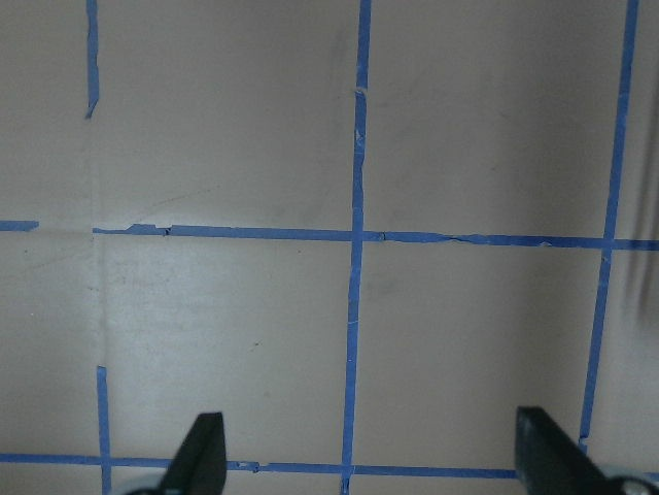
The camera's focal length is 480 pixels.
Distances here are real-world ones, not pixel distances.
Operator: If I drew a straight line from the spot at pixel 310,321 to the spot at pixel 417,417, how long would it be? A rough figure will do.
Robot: 0.15 meters
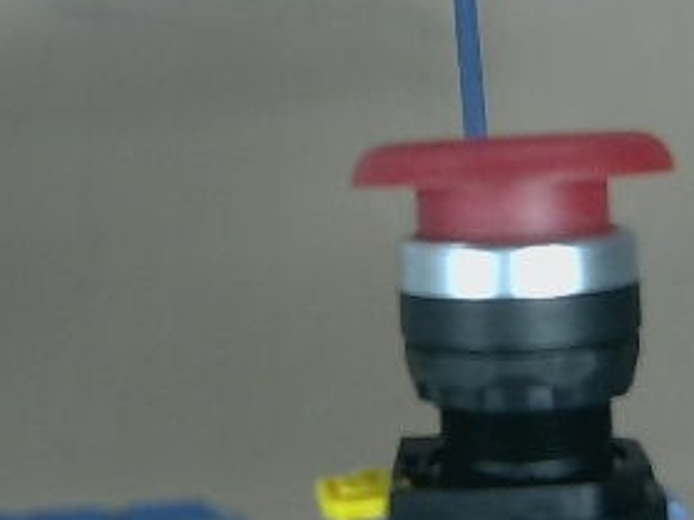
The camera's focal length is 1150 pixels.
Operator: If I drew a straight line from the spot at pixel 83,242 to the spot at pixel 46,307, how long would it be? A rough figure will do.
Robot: 0.03 meters
